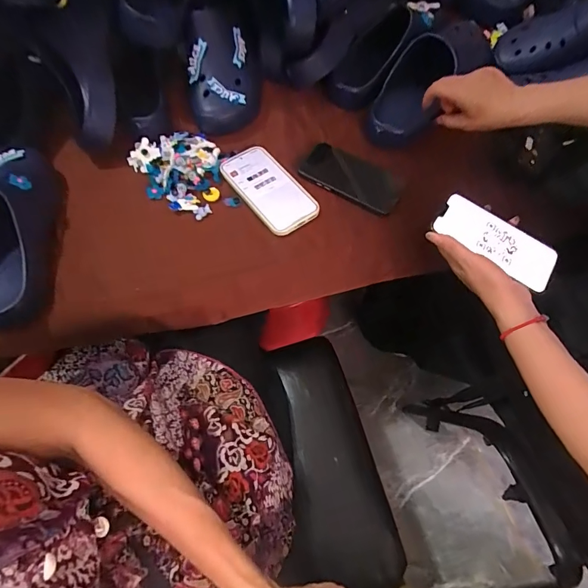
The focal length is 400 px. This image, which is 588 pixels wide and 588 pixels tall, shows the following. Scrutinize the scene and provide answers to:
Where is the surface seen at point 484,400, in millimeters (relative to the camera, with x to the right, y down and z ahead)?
(331, 184, 697)

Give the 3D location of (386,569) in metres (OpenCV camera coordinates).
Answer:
(0.147, 0.441, 0.643)

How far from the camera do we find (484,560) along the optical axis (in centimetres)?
95.3

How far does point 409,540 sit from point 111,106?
3.956ft

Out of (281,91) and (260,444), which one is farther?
(281,91)

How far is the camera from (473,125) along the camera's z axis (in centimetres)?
59.8

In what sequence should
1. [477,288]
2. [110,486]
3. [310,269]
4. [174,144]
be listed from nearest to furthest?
[110,486] → [477,288] → [310,269] → [174,144]

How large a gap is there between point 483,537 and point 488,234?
828mm

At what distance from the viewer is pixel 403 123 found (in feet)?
2.21

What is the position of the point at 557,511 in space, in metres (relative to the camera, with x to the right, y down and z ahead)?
(0.429, 0.354, 0.656)

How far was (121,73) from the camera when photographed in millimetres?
752

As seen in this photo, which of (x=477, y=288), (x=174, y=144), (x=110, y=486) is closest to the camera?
(x=110, y=486)

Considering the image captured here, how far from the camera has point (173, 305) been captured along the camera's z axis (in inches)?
21.59

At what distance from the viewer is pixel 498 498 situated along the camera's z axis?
1.02 metres

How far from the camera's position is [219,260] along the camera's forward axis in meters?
0.55

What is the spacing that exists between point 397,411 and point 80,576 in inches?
38.42

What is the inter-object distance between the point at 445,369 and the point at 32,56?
89.0cm

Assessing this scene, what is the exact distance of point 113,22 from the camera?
0.62 m

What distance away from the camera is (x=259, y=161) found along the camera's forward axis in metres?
0.63

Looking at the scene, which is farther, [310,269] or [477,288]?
[310,269]

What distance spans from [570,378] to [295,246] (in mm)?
365

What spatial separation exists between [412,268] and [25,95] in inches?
28.52

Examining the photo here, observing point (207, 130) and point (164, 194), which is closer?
point (164, 194)
